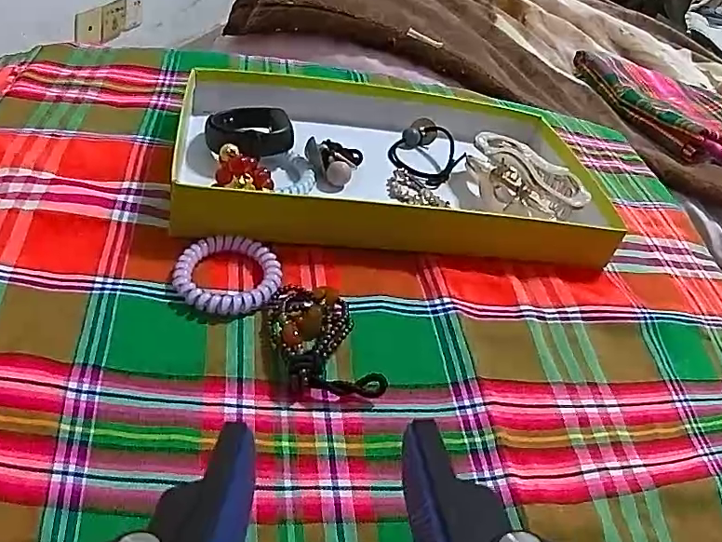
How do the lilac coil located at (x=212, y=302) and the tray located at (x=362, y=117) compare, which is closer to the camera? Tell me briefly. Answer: Should be the lilac coil.
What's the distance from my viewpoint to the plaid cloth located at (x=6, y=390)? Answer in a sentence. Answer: It's 0.204m away.
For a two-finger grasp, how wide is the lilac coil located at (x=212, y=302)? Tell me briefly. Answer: About 0.052m, judging by the image.
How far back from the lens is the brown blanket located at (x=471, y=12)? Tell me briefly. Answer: Around 0.719m.
